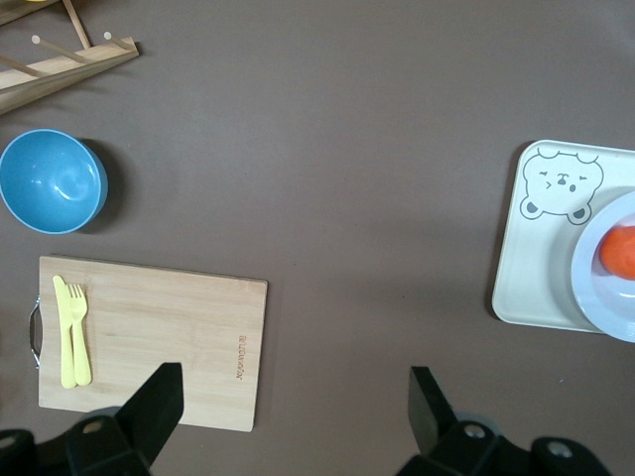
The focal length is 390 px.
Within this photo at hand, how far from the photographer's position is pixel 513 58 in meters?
0.520

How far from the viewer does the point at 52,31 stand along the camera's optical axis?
0.518 meters

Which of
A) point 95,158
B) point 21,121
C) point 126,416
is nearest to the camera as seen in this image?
point 126,416

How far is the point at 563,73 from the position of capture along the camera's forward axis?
523 millimetres

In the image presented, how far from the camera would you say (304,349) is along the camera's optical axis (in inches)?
22.81

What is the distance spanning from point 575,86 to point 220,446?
0.745 m

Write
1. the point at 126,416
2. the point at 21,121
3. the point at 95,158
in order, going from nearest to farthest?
the point at 126,416
the point at 95,158
the point at 21,121

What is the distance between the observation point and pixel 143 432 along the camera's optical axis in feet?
0.383

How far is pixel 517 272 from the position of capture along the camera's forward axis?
1.830 feet

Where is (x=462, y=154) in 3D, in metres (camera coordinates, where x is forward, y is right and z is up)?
(0.539, 0.200, 0.124)

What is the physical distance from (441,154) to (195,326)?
432 mm

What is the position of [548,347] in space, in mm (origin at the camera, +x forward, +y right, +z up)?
(578, 345, -160)

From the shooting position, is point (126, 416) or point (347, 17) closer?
point (126, 416)

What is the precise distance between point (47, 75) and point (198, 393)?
1.568ft

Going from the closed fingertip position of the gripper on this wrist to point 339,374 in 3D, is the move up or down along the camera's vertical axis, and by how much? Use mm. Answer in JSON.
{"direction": "down", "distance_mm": 139}

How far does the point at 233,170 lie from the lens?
0.542 meters

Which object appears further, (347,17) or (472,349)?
(472,349)

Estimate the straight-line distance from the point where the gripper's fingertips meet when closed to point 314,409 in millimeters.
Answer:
472

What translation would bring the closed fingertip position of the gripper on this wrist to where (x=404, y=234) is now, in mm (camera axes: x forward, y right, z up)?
(391, 131, 73)

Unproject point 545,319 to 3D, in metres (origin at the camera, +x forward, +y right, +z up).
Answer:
(0.566, 0.333, -0.115)

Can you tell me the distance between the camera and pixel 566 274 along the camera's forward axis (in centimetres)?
55.8

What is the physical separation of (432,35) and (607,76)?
24.9 cm

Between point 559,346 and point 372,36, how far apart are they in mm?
529

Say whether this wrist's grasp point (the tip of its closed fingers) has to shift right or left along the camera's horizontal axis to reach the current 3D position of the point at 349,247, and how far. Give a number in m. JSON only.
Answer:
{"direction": "right", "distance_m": 0.053}

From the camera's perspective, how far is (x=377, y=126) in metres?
0.534

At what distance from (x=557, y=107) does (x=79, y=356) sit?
77.4 centimetres
